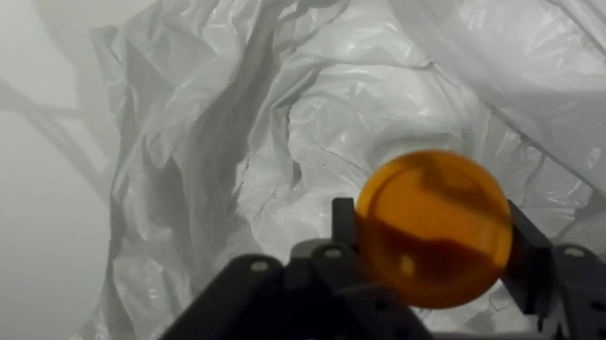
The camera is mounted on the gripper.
Query: Is point x=52, y=4 nearer to the camera than point x=479, y=188, or the other way round?
A) point x=479, y=188 B) point x=52, y=4
Result: A)
Query: What distance is point x=76, y=303 from the camera at?
A) 39.6 cm B) 60.2 cm
Result: A)
Query: Compute the depth of point x=369, y=297 in camera coordinates.
A) 9.8 cm B) 5.2 cm
Result: A)
Query: What's the distance between point x=40, y=93 and point x=52, y=4?
A) 6.1 cm B) 11.4 cm
Result: A)
Query: Please tell me the depth of point x=6, y=24 as seen from the camera.
A) 130.9 cm B) 64.7 cm C) 264.8 cm D) 32.0 cm
Result: D)
